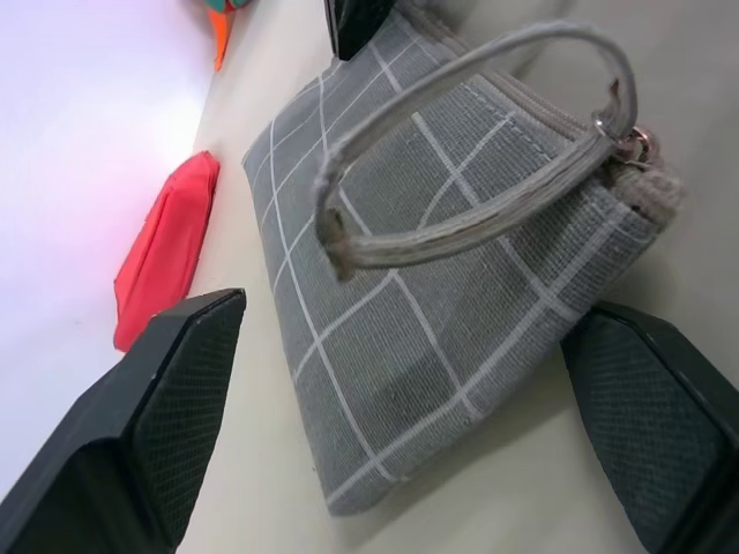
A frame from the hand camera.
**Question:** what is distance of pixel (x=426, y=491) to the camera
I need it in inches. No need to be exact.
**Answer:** 4 inches.

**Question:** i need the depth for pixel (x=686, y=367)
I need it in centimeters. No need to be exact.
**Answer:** 6 centimeters.

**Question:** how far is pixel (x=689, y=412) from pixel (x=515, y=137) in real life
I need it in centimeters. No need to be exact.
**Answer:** 6 centimeters.

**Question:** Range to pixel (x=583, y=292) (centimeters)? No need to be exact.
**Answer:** 8 centimeters.

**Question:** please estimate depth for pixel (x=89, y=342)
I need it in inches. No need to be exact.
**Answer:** 24 inches.

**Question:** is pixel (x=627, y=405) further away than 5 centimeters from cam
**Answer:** Yep.

